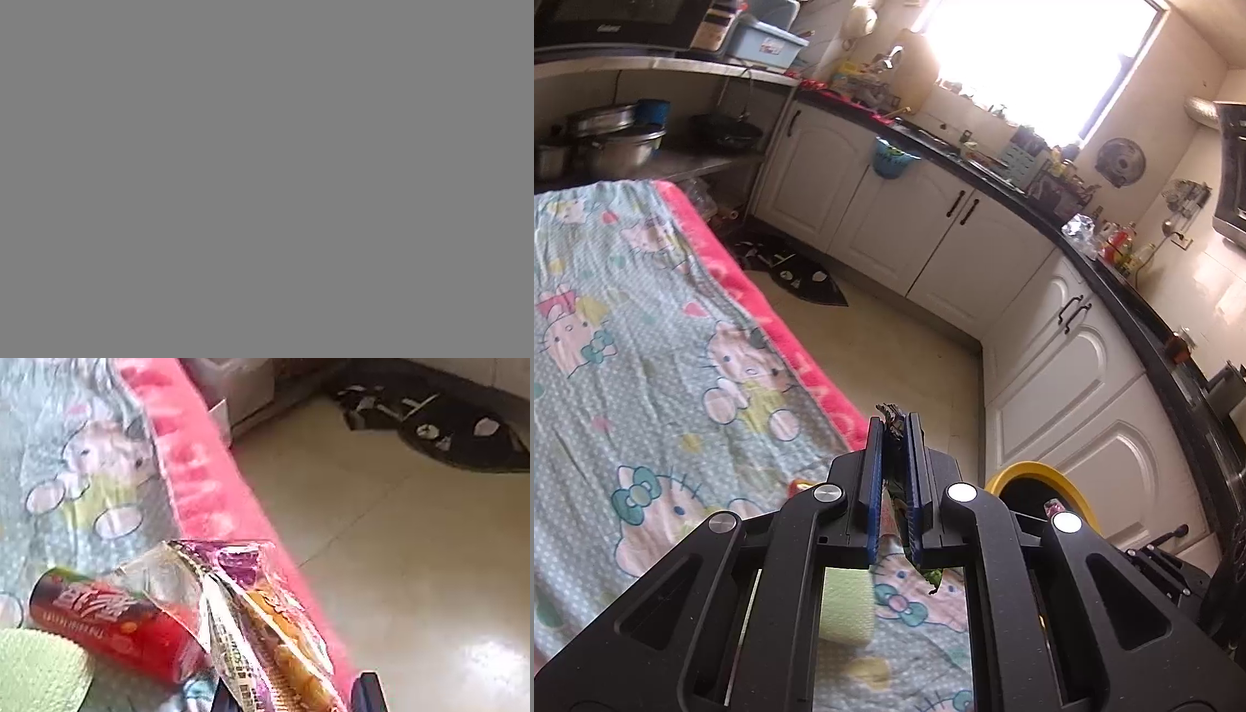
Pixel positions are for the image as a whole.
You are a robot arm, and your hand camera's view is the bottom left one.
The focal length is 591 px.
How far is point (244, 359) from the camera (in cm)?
124.8
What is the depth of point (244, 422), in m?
1.39
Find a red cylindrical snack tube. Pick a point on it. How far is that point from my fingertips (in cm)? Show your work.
Where the fingertips would meet: pixel (302, 708), depth ≈ 12.9 cm
Red cylindrical snack tube: pixel (112, 625), depth ≈ 25.0 cm
Forward = object depth - fingertip depth = 25.0 - 12.9 = 12.1 cm
Right of the fingertips ≈ -8.3 cm
Down from the fingertips ≈ -0.1 cm
Distance = √(forward² + right² + down²) = √(12.1² + (-8.3)² + (-0.1)²) = 14.7 cm
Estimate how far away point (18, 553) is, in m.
0.32
